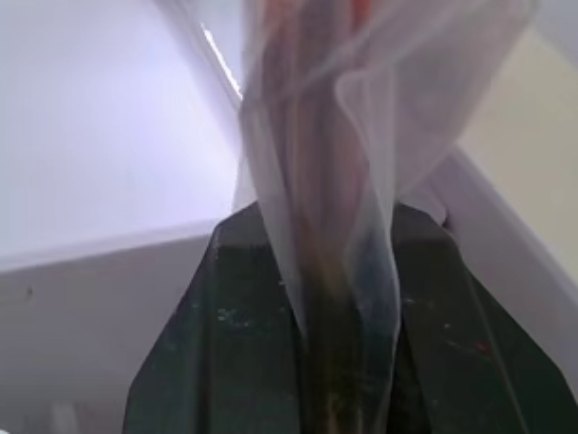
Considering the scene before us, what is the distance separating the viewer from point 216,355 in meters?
0.06

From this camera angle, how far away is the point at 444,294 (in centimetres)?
6.8

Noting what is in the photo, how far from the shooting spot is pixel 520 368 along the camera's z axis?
0.213 ft

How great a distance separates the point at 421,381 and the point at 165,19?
23.0 centimetres

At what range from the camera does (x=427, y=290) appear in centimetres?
6.8

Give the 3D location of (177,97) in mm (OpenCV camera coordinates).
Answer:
(-35, -38, 233)

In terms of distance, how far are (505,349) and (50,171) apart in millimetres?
154

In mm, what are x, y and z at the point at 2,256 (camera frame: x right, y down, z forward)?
(-63, 9, 164)

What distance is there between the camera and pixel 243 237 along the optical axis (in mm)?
72

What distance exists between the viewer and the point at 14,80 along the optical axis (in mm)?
222

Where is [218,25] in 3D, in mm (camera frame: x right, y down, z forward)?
(-25, -69, 265)

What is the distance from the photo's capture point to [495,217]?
21.5 cm

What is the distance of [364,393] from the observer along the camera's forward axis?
0.225ft

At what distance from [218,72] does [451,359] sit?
0.20m

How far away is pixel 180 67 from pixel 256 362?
199mm

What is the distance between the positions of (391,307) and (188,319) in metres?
0.02

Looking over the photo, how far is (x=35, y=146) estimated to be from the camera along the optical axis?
0.659ft
